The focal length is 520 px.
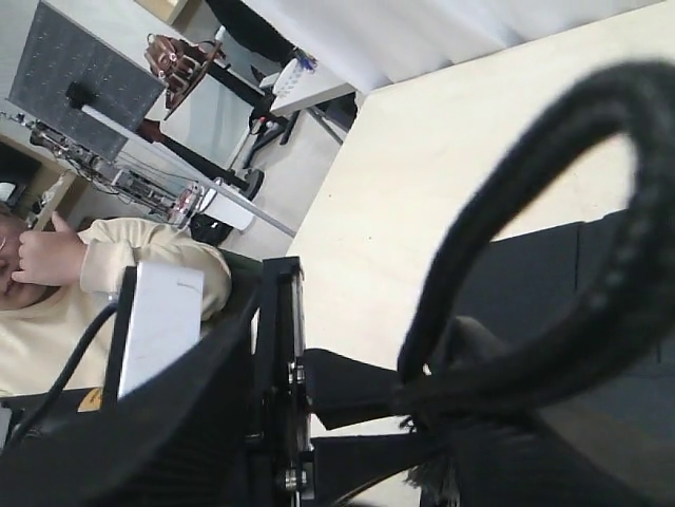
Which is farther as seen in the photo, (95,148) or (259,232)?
(259,232)

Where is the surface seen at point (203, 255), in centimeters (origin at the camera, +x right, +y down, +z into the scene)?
(-26.2, 4.4, 102.3)

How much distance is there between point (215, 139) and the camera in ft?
12.08

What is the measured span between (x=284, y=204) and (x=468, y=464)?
2893mm

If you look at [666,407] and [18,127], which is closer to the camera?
[666,407]

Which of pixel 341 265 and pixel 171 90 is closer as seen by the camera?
pixel 341 265

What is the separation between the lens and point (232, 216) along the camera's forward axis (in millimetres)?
3359

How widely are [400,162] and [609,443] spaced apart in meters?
0.54

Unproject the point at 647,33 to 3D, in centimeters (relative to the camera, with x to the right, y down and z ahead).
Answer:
(23.0, -14.7, 38.8)

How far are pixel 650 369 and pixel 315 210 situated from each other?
0.54 meters

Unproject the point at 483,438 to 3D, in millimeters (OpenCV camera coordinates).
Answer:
(26, 37, 93)

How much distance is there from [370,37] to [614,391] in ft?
1.65

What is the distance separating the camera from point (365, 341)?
0.48 m

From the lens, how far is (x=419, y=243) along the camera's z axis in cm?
48.7

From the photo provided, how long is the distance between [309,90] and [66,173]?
3.07 m

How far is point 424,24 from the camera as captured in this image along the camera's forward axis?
0.55 meters

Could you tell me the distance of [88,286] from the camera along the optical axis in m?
0.95

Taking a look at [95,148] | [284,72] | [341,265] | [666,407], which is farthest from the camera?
[95,148]

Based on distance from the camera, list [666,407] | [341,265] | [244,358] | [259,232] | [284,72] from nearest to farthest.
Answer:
[244,358] < [666,407] < [341,265] < [284,72] < [259,232]

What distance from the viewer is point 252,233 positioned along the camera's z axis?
3.21m

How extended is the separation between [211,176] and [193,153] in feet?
0.63

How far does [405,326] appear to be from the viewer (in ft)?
1.46

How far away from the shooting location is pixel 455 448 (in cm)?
11.0
